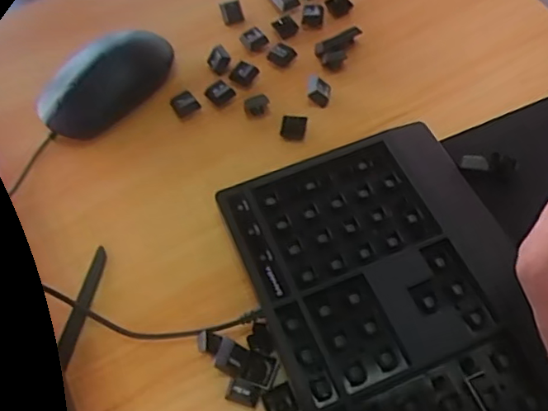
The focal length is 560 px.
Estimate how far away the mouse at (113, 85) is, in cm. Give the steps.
Endpoints: (47, 128), (162, 36)
True size ~ 11.3 cm
Size in the image = sqrt((162 - 47)**2 + (128 - 36)**2) = 147 px
Distance from the camera = focal length * true size / size in the image = 560 * 11.3 / 147 = 43.0 cm
